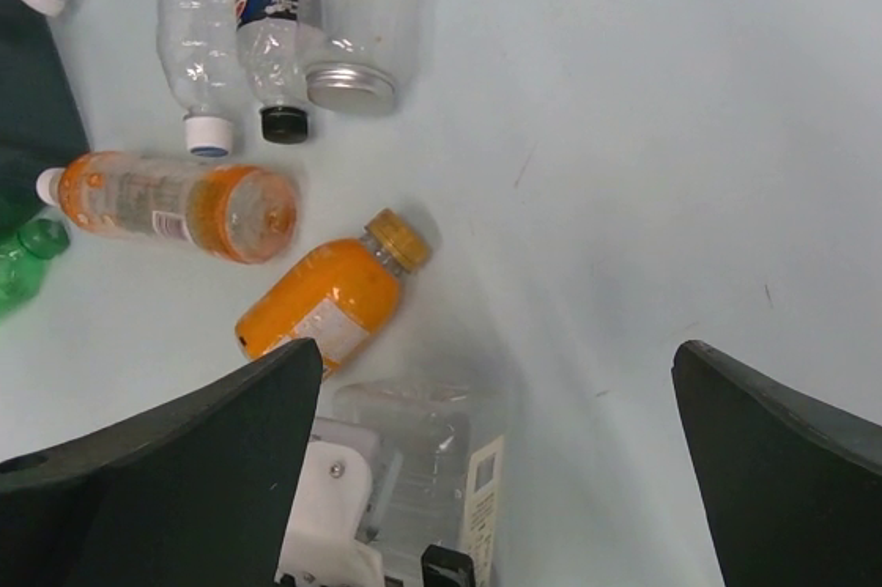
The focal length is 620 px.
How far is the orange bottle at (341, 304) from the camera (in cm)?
35.5
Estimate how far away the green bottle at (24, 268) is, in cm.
49.0
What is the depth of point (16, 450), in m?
0.520
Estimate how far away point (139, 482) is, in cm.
7.6
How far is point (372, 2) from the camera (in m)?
0.397
